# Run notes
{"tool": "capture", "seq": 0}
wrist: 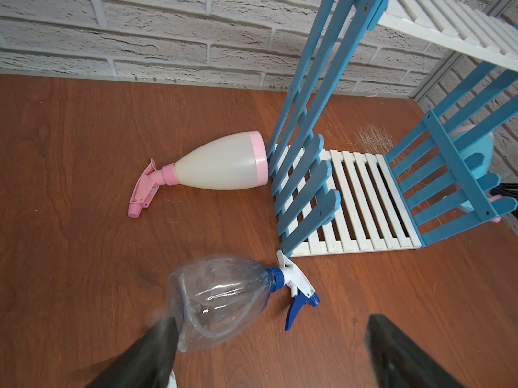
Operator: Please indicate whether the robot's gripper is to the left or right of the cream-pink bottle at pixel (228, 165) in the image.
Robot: right
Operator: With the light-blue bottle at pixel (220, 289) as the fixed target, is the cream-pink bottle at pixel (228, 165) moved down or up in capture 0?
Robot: down
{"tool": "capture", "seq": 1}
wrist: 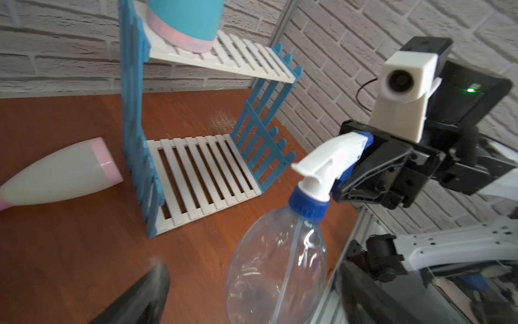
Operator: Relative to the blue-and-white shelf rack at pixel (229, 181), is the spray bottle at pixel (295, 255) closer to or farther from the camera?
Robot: closer
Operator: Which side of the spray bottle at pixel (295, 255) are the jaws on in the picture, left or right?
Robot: left
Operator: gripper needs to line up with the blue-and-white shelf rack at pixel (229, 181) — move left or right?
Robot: left
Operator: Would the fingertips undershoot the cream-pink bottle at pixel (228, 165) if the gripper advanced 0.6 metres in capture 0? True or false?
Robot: False
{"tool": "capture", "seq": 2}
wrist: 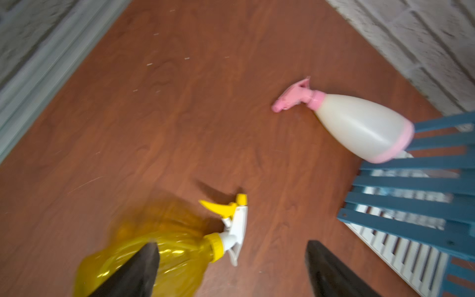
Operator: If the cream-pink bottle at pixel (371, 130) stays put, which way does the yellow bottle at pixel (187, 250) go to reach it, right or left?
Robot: right
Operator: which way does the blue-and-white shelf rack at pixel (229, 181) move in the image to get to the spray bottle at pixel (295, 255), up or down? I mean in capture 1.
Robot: down
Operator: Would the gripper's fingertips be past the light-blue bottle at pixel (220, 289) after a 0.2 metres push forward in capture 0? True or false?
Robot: True
